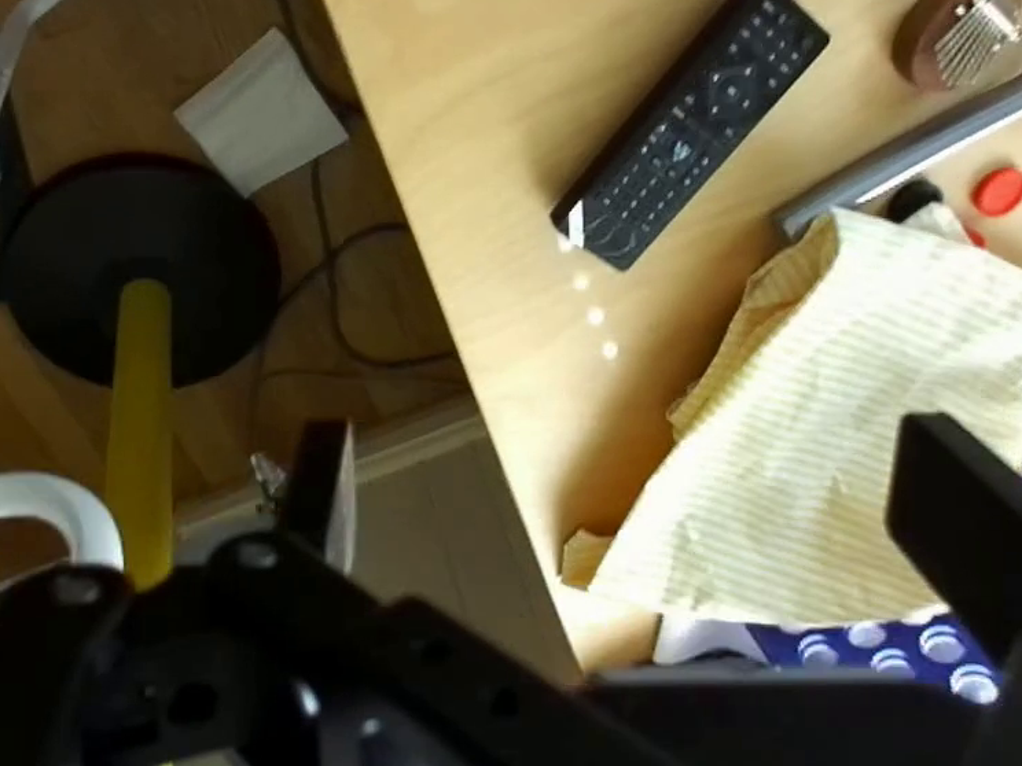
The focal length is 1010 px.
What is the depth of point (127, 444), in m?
1.076
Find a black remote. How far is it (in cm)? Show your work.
Position in the image: (757, 44)
Opposite edges: (584, 247), (795, 1)
Size in the image = √((795 - 584)² + (247 - 1)²) = 324 px
True size ≈ 15.8 cm
Depth = focal length · true size / size in the image = 1010 · 15.8 / 324 = 49.3 cm
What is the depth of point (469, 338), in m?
0.594
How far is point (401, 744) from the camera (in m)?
0.087
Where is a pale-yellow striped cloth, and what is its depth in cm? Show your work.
Position in the image: (892, 323)
Opposite edges: (736, 619), (961, 243)
Size in the image = √((961 - 736)² + (619 - 243)²) = 438 px
True size ≈ 29.0 cm
Depth = focal length · true size / size in the image = 1010 · 29.0 / 438 = 66.9 cm
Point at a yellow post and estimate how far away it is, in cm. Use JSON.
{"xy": [140, 428], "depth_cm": 109.7}
